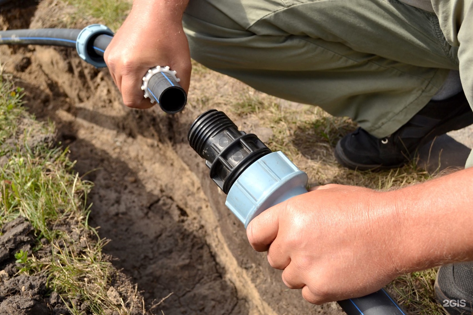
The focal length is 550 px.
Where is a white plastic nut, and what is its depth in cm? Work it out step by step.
Position in the image: (152, 73)
Edge pixels: (142, 90), (168, 67)
Apparent span = sqrt((168 - 142)^2 + (90 - 67)^2) = 35 px
Physical span ≈ 3.4 cm
Depth = focal length * physical span / apparent span = 550 * 3.4 / 35 = 53.4 cm
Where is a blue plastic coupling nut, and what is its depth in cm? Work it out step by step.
Position in the image: (265, 186)
Edge pixels: (229, 208), (296, 167)
Apparent span = sqrt((296 - 229)^2 + (208 - 167)^2) = 79 px
Physical span ≈ 6.5 cm
Depth = focal length * physical span / apparent span = 550 * 6.5 / 79 = 45.3 cm
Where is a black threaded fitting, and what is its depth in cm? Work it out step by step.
Position in the image: (224, 147)
Edge pixels: (197, 117), (245, 169)
Apparent span = sqrt((245 - 197)^2 + (169 - 117)^2) = 71 px
Physical span ≈ 6.2 cm
Depth = focal length * physical span / apparent span = 550 * 6.2 / 71 = 48.0 cm
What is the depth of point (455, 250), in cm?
40.2
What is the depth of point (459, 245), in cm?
40.0
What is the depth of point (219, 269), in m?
0.750
